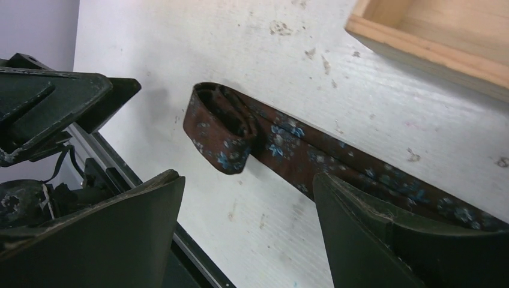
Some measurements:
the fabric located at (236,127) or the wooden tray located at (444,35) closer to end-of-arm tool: the fabric
